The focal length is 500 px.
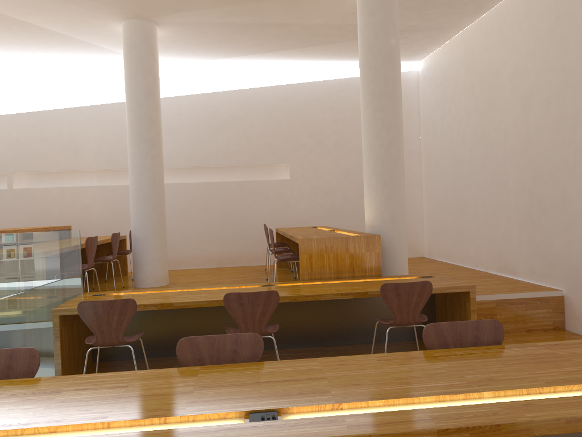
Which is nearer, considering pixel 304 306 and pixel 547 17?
pixel 304 306

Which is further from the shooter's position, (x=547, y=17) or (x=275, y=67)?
(x=275, y=67)

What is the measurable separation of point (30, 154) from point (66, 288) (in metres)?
4.66

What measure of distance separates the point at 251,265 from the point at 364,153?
3.57m

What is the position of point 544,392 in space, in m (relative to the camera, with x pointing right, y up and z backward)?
(0.87, -0.60, -1.72)

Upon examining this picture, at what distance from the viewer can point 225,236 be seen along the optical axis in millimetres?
8145

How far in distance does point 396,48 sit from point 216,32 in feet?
8.60

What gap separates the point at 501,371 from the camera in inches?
74.9

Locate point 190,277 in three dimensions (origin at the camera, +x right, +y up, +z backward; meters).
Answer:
(-1.39, -0.82, -7.00)

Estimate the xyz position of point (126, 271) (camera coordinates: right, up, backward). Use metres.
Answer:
(-2.44, -0.78, -7.49)

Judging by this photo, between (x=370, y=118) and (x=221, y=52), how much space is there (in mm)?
3204

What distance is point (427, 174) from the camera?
8.21m

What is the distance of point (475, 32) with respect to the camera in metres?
6.38

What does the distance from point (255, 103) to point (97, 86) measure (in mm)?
2525

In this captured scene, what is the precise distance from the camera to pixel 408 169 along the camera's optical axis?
843 cm

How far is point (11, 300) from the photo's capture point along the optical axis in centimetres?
323

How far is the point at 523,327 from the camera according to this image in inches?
188

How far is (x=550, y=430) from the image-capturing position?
4.84 ft

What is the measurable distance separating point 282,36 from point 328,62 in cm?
156

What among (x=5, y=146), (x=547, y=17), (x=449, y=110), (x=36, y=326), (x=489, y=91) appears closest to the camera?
(x=36, y=326)

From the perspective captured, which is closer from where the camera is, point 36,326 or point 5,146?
point 36,326

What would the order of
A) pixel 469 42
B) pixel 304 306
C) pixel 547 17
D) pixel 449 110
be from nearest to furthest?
pixel 304 306 → pixel 547 17 → pixel 469 42 → pixel 449 110

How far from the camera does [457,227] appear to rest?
714cm
